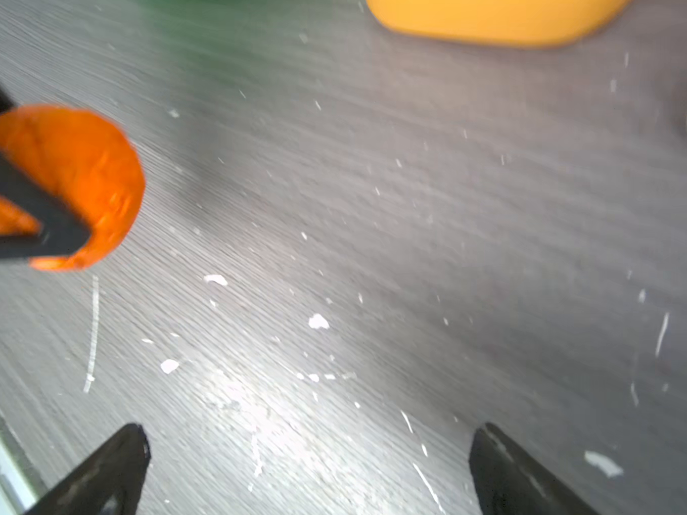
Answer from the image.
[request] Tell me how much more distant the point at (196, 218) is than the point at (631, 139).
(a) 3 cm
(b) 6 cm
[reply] (b) 6 cm
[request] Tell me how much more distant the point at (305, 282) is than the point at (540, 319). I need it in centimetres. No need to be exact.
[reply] 3 cm
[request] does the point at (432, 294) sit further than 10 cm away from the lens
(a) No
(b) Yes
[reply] (b) Yes
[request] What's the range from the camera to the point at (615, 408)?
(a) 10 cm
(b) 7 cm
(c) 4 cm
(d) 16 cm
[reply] (d) 16 cm
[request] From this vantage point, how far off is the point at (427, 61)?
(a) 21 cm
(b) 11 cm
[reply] (a) 21 cm
